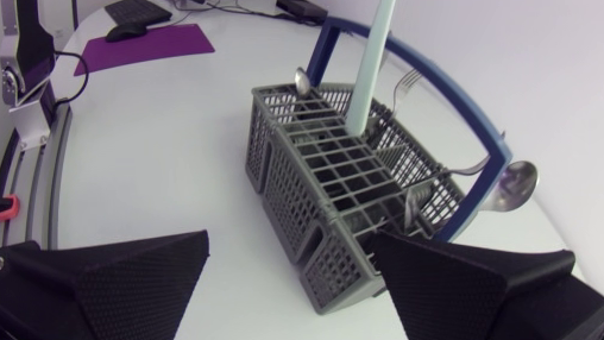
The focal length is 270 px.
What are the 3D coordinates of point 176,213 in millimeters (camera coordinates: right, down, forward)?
(-142, 50, 281)

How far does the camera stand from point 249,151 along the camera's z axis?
317 millimetres

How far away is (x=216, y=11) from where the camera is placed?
85.0cm

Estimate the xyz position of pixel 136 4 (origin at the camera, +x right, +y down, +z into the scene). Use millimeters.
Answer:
(-638, -645, 754)

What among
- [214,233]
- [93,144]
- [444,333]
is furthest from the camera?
[93,144]

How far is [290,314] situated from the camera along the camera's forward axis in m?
0.236

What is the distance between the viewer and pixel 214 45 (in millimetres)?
610

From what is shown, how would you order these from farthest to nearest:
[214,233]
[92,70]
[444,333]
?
[92,70], [214,233], [444,333]

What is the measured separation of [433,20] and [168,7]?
951mm

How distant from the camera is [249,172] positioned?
332 mm

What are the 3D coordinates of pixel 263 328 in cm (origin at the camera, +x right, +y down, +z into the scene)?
(-3.5, 14.8, 21.9)

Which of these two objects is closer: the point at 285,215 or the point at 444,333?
the point at 444,333

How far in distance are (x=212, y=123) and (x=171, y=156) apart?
93 mm

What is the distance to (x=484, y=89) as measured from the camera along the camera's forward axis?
0.583 meters

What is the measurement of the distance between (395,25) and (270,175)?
30.83 inches

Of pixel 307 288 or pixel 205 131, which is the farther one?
pixel 205 131

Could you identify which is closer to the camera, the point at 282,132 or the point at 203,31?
the point at 282,132

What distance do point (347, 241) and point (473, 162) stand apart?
19.69 inches

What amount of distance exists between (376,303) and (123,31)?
81.6cm

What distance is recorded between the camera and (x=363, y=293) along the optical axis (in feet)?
0.661

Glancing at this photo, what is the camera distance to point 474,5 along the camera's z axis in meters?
0.517

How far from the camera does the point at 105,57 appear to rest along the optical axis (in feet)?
1.582

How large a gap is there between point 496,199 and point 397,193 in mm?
105
